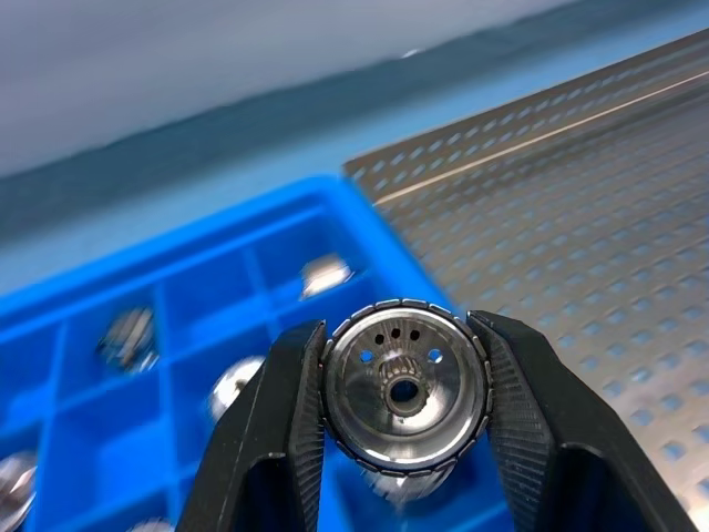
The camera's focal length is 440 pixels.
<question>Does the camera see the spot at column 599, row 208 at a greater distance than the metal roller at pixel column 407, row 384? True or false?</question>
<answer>True</answer>
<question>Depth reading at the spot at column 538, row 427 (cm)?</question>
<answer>6.7 cm</answer>
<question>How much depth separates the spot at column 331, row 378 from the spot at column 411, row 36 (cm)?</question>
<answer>37.5 cm</answer>
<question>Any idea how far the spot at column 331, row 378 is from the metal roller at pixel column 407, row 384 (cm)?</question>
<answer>1.6 cm</answer>
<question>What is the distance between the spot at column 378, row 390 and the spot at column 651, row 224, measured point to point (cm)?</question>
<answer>24.2 cm</answer>
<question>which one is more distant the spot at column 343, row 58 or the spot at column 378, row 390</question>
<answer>The spot at column 343, row 58</answer>
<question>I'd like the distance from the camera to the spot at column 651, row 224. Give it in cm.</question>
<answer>25.8 cm</answer>
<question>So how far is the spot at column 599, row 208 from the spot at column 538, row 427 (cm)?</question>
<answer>24.9 cm</answer>
